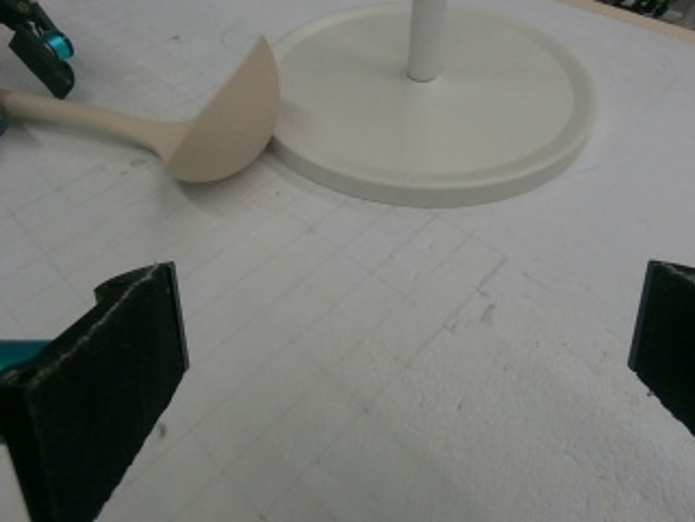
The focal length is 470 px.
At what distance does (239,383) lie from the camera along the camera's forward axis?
0.173 m

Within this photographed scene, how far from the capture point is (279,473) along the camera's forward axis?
0.153 m

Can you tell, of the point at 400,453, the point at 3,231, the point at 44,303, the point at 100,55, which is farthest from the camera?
the point at 100,55

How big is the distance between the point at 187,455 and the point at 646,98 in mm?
317

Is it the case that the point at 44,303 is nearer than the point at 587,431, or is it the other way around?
the point at 587,431

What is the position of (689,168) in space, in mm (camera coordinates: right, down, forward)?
(181, -49, 245)

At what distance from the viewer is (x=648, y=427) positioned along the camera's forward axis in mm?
159

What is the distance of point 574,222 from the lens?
0.222 m

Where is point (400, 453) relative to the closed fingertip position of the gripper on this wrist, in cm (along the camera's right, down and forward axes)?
(0.7, 5.7, 4.3)

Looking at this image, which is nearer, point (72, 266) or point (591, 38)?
point (72, 266)

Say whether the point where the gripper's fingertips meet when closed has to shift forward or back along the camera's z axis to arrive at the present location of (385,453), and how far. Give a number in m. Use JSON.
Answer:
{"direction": "forward", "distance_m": 0.044}

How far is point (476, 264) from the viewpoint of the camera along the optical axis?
0.207 meters

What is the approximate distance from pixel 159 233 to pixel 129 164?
0.197ft

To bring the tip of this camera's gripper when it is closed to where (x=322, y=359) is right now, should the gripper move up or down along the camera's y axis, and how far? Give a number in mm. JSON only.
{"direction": "down", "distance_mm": 31}

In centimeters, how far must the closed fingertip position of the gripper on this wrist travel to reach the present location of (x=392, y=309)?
8.2

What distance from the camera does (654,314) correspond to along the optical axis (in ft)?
0.274

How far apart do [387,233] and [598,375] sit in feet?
0.340

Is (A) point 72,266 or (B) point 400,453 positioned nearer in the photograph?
(B) point 400,453

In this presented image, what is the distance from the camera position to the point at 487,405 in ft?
0.543

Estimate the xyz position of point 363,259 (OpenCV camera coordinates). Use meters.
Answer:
(0.007, 0.000, 0.210)

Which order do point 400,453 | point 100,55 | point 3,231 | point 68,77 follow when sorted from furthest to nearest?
point 100,55 → point 68,77 → point 3,231 → point 400,453

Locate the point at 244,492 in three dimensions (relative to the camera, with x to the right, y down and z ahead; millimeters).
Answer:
(-32, 73, 149)

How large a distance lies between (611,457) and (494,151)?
150 millimetres

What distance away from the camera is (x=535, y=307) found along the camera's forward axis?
0.192 metres

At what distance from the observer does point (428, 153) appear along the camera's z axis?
240mm

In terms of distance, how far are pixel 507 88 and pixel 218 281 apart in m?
0.201

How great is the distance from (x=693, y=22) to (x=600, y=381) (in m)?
2.094
